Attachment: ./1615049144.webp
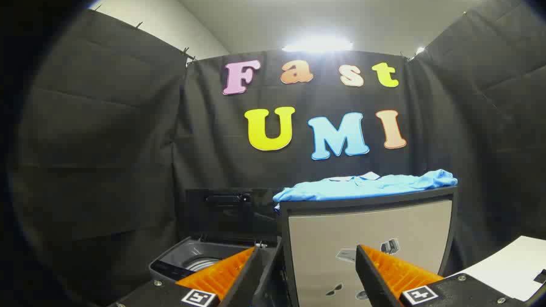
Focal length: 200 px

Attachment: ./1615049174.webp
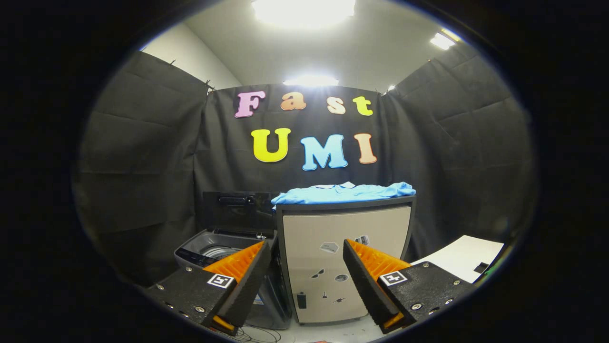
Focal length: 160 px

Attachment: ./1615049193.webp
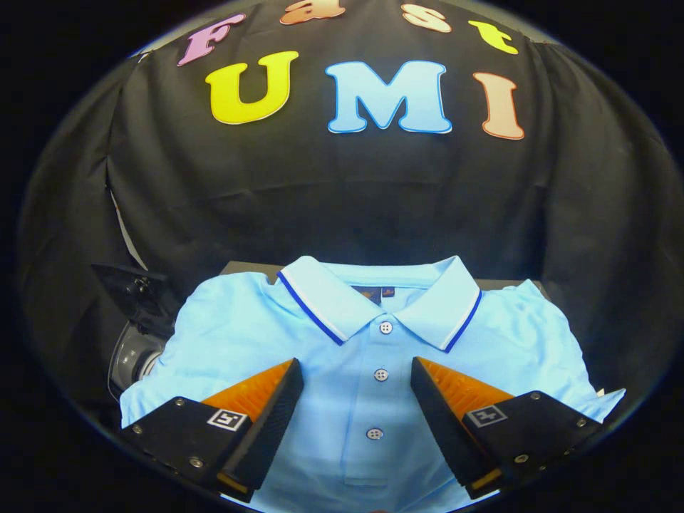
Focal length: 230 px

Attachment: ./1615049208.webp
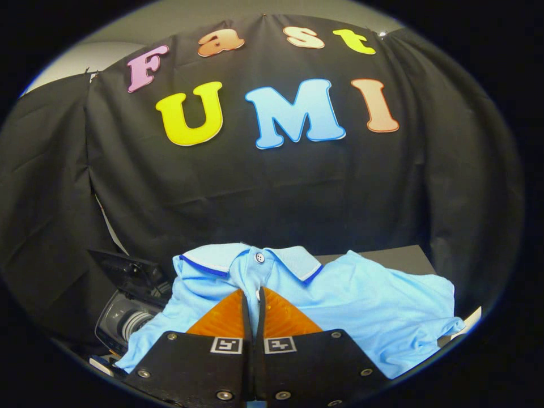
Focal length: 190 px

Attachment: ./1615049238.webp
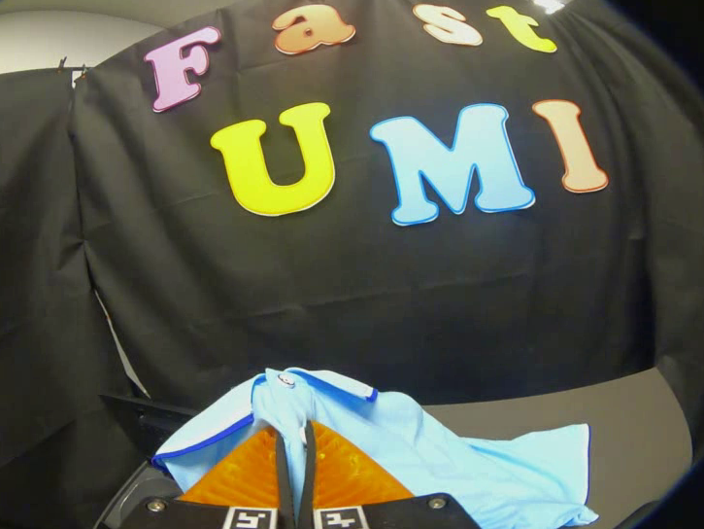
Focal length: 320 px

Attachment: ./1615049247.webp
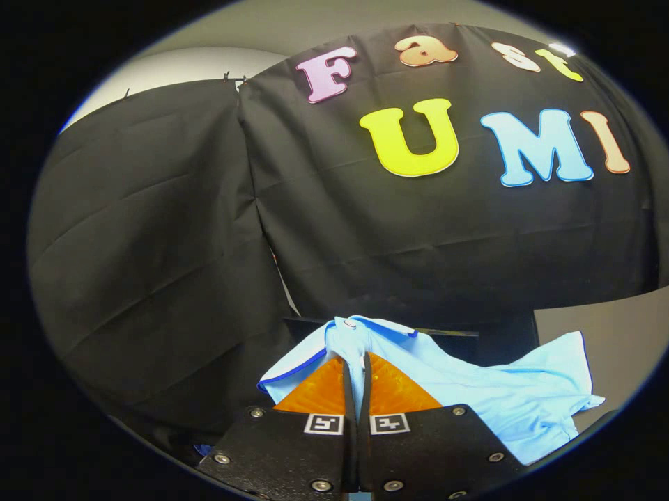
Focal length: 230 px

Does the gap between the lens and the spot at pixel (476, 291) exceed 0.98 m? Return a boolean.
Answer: False
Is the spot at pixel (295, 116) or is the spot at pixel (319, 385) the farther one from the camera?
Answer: The spot at pixel (295, 116)
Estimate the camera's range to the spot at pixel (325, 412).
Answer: 0.07 m
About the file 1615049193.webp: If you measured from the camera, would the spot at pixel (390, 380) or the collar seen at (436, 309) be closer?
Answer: The spot at pixel (390, 380)
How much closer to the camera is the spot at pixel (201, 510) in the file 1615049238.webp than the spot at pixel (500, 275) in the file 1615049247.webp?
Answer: 0.58 m
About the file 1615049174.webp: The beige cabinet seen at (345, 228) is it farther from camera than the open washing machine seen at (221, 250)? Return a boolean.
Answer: False
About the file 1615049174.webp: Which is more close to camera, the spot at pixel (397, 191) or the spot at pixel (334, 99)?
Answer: The spot at pixel (397, 191)
